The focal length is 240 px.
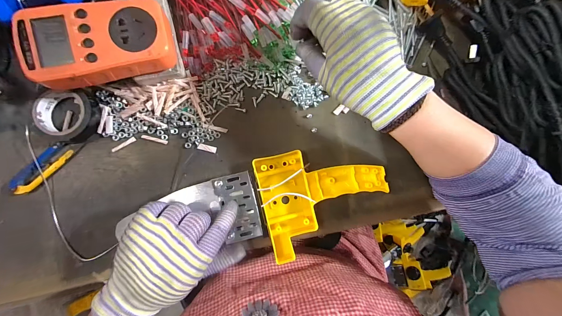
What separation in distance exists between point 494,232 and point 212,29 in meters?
0.36

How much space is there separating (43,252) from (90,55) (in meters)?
0.22

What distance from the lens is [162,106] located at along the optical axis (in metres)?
0.28

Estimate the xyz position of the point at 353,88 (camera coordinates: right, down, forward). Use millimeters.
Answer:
(67, -63, 221)

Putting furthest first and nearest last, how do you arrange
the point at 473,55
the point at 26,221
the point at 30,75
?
the point at 473,55 > the point at 26,221 > the point at 30,75

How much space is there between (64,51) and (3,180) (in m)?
0.17

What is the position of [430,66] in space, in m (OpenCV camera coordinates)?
(0.213, -0.130, 0.343)

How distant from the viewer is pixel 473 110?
32.8cm

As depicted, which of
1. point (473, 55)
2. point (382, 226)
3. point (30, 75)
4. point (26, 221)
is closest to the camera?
point (30, 75)

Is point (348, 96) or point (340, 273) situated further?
point (340, 273)

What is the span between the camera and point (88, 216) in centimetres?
28.0

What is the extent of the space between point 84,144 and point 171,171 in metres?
0.10

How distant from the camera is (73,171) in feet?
0.91

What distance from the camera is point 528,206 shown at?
0.22 meters

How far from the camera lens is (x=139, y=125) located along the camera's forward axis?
28.6 centimetres

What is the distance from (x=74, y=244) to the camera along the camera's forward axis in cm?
27.5

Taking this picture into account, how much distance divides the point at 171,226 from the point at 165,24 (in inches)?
7.63

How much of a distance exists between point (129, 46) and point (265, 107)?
0.15 m

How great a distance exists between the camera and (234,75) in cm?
30.4

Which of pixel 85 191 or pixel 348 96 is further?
pixel 85 191

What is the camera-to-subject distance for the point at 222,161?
30.2 centimetres

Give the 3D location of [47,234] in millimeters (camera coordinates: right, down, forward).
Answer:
(-262, 85, 270)

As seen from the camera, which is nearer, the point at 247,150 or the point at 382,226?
the point at 247,150
